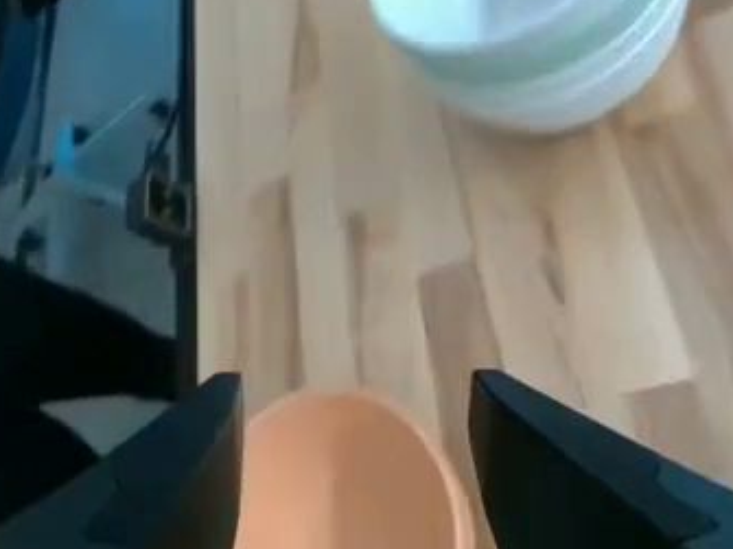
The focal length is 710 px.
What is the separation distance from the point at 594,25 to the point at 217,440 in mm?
301

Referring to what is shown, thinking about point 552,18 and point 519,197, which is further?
point 519,197

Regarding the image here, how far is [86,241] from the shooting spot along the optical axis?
2138 millimetres

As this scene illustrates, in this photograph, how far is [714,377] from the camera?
0.349m

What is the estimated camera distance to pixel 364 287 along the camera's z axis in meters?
0.470

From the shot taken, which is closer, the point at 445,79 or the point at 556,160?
the point at 445,79

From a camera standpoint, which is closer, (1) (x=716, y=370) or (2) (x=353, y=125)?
(1) (x=716, y=370)

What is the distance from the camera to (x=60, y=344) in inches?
36.99

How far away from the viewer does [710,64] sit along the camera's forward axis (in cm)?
40.6

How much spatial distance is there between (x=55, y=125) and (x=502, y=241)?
2.309 metres

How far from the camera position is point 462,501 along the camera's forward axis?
14.21 inches

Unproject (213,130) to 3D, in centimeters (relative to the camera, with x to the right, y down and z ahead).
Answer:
(-13.5, -12.7, 61.4)

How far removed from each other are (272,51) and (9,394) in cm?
54.2

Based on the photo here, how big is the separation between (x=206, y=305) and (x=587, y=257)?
0.926 ft

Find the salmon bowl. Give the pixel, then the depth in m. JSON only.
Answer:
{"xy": [338, 519], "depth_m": 0.399}

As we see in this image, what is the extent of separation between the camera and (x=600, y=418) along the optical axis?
0.368 m

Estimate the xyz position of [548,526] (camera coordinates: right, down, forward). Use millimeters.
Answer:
(20, 28, 82)

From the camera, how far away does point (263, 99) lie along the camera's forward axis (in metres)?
0.592
